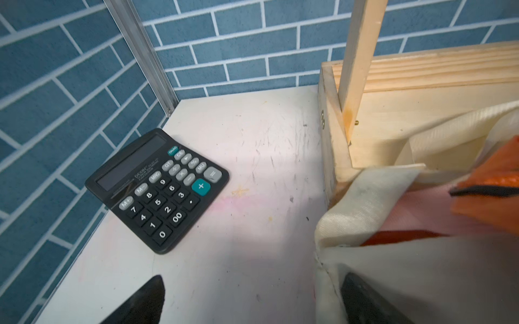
The horizontal offset in the image from the tool tip to the black calculator is 119 millimeters to the left.
To be level with the black calculator, the gripper must still advance 133 millimeters.
